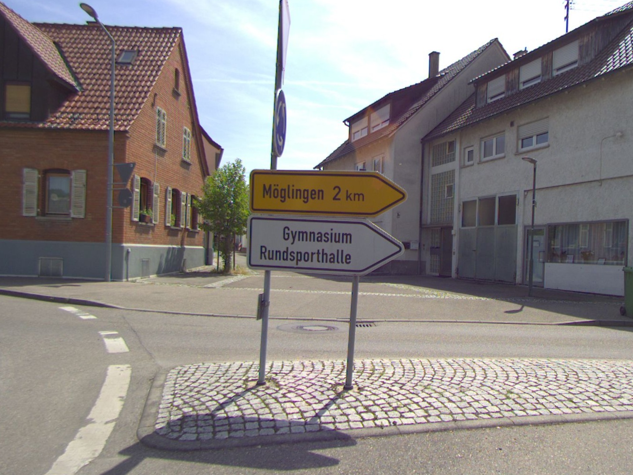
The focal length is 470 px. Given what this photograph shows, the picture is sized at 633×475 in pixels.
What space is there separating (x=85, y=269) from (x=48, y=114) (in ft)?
16.5

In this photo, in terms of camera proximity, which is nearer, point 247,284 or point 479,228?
point 247,284

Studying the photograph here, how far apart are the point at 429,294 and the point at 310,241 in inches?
335

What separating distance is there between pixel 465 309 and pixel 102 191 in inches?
479

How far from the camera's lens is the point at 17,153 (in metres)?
16.1

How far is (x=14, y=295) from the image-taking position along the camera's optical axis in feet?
35.1

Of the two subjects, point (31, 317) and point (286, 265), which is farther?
point (31, 317)

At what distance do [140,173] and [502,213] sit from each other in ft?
49.9

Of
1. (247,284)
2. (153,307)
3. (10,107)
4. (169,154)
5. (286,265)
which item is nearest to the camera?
(286,265)

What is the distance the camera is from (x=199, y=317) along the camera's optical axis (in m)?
8.48

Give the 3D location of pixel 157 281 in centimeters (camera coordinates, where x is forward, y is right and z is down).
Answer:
(1404, -461, 126)

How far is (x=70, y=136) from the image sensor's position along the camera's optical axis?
629 inches

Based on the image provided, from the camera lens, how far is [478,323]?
8.68m

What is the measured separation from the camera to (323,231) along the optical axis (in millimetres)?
4407

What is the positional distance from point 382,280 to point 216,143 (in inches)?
541

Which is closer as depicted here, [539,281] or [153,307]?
[153,307]

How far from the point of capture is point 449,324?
8.36 metres

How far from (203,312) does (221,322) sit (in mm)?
1279

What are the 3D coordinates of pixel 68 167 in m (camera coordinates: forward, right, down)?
(15.90, -7.99, -2.16)

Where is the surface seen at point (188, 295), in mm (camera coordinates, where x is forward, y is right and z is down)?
(11143, -2955, 1313)

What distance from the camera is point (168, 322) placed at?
8.07 meters

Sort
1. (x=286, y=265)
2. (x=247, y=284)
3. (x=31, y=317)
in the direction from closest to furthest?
1. (x=286, y=265)
2. (x=31, y=317)
3. (x=247, y=284)

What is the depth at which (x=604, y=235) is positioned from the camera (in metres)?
13.5
